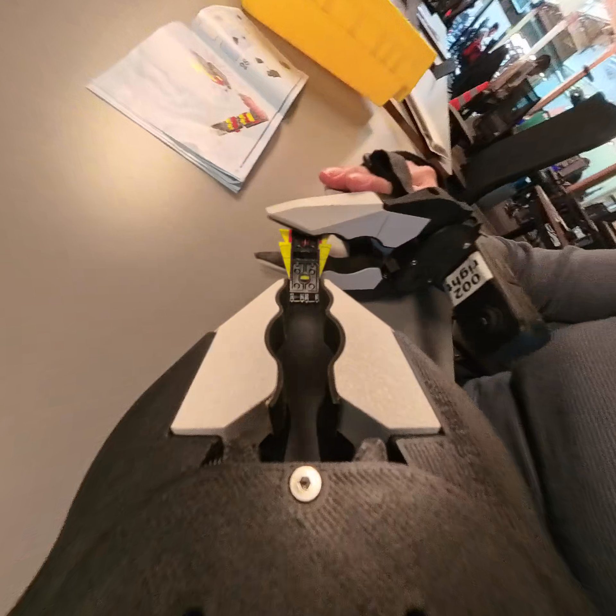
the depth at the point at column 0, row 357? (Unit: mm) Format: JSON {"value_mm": 99}
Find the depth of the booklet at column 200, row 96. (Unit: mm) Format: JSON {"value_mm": 202}
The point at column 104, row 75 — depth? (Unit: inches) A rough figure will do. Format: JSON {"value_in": 7}
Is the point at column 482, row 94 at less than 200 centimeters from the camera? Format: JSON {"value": false}
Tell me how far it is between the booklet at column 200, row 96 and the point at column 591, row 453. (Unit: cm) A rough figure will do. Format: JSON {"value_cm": 46}
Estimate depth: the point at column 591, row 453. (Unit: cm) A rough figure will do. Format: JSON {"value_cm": 24}
